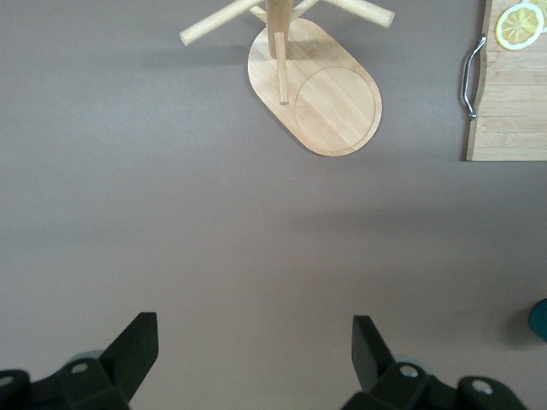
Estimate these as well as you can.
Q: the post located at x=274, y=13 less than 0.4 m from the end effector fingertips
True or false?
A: True
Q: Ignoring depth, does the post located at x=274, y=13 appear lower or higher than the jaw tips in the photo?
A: Higher
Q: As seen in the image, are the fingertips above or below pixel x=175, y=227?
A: Below
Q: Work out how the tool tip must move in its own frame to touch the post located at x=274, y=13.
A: 0.009 m right, 0.226 m up, 0.153 m forward
